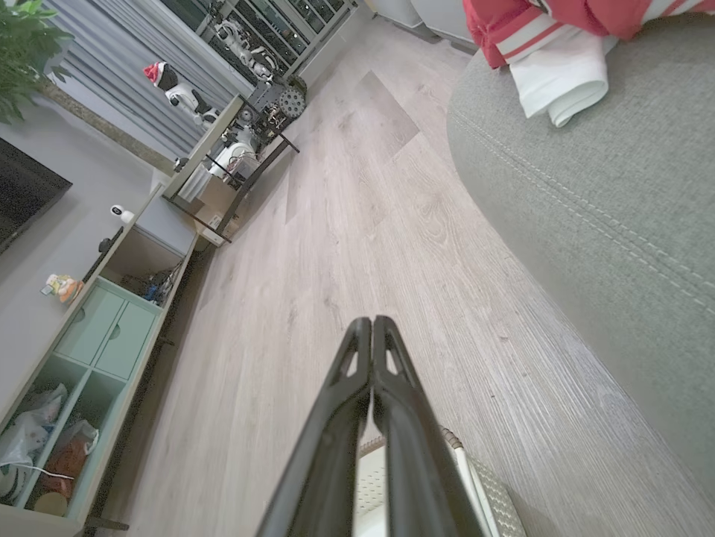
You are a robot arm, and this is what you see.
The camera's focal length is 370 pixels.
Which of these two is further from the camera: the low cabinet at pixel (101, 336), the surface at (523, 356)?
low cabinet at pixel (101, 336)
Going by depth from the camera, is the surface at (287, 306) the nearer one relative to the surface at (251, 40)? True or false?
True.
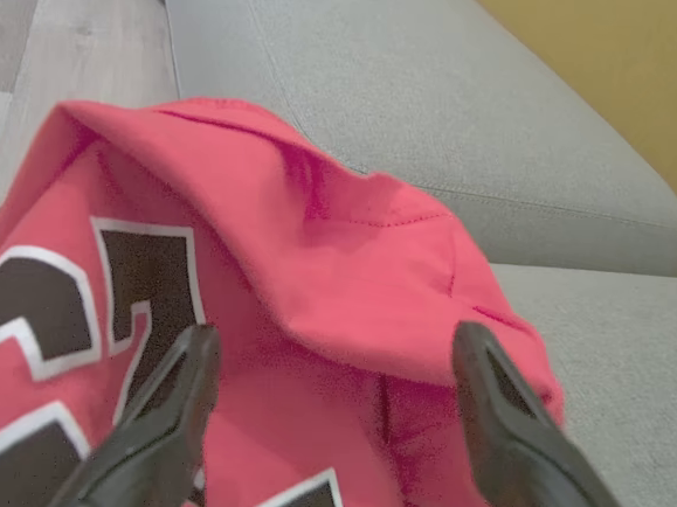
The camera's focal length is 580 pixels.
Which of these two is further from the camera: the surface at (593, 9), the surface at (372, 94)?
surface at (593, 9)
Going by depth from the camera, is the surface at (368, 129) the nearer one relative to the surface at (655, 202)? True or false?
True.
